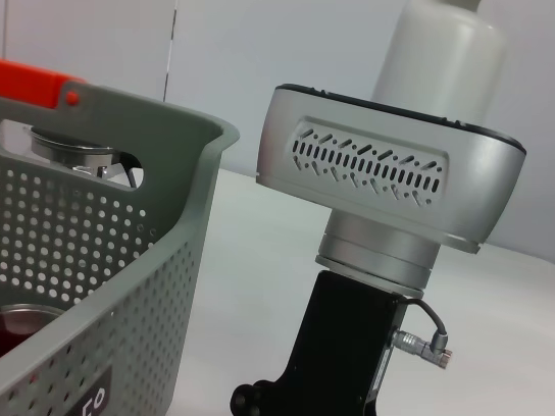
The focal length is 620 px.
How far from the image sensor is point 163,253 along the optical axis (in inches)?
10.83

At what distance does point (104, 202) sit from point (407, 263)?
0.746ft

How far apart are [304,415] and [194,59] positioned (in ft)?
2.336

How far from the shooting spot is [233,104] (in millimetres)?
915

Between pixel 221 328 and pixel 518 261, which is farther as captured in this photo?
pixel 518 261

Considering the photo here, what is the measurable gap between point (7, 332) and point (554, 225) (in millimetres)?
701

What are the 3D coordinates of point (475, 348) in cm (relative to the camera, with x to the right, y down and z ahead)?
(18.1, 12.9, 57.6)

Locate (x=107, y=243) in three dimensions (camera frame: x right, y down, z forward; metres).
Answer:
(-0.118, 0.024, 0.429)

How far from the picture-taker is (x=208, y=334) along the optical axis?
1.662 ft

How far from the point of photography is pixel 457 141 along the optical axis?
25.5 cm

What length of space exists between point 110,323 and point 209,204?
11.1cm

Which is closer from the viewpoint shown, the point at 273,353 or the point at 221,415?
the point at 221,415

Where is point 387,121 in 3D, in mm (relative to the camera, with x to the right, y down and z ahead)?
(46, -37, 264)

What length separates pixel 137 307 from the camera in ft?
0.903

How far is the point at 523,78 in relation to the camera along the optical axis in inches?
31.58

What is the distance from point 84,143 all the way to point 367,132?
0.339 m

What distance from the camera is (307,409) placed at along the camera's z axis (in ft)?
0.945

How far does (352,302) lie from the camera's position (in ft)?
0.928

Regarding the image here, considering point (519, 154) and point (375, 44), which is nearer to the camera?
point (519, 154)

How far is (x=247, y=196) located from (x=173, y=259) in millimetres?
528

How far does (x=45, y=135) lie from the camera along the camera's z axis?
536mm

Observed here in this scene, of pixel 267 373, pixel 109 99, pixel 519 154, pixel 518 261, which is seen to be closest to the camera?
pixel 519 154

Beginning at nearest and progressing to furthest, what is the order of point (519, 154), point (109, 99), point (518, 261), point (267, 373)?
1. point (519, 154)
2. point (109, 99)
3. point (267, 373)
4. point (518, 261)
